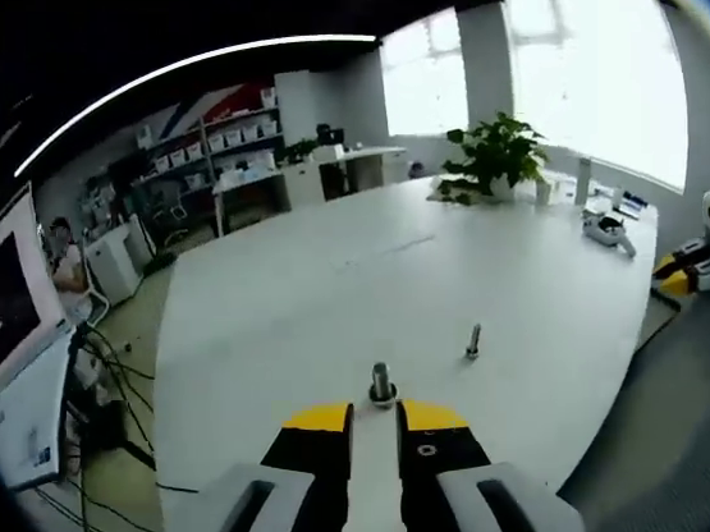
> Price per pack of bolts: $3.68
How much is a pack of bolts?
A pack of bolts costs $3.68.
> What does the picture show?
A gripper with yellow and black fingers is at a white table with two metal bolts on it, with a potted plant, shelves and bright windows beyond.
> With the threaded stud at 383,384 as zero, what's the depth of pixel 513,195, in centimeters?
Approximately 66.3 centimetres
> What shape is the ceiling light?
A long, thin curved strip
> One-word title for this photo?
Workshop
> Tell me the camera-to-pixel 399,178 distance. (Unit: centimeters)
Approximately 343.0 centimetres
